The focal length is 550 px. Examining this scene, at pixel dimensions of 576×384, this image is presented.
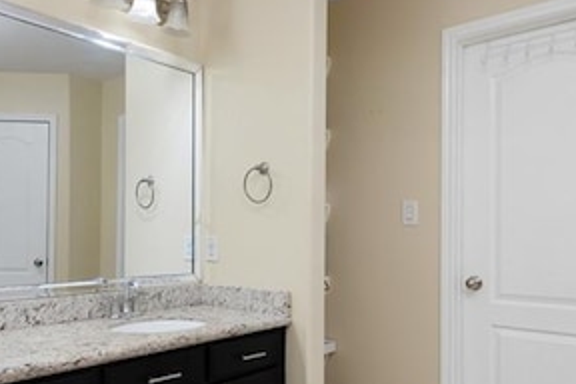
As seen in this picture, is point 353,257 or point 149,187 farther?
point 353,257

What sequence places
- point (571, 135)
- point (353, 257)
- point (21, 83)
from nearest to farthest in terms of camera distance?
1. point (21, 83)
2. point (571, 135)
3. point (353, 257)

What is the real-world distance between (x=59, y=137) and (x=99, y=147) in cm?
17

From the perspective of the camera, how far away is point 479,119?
261 cm

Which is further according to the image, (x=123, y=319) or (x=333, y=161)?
(x=333, y=161)

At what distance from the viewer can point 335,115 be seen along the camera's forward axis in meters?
3.03

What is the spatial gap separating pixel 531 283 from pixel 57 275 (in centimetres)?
198

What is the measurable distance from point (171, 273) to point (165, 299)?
0.16m

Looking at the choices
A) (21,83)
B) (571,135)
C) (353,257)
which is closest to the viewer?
(21,83)

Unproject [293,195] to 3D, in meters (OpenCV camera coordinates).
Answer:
(0.01, 0.02, 2.29)

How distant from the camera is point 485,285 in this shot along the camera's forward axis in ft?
8.39

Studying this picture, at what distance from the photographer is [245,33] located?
251 centimetres

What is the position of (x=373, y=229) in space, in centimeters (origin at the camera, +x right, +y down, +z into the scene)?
(42, 20, 284)

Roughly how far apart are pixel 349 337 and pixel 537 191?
1.15m

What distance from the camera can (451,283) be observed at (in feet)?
8.51

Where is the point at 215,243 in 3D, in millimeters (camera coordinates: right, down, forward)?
(-351, 245, 2535)

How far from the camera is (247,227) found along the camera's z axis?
243cm

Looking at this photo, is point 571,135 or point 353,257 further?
point 353,257

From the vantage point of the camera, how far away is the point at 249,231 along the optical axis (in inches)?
95.2

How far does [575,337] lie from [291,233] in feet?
4.08

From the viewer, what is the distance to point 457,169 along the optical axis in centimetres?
263

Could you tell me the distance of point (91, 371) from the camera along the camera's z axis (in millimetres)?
1493

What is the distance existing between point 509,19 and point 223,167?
139 cm
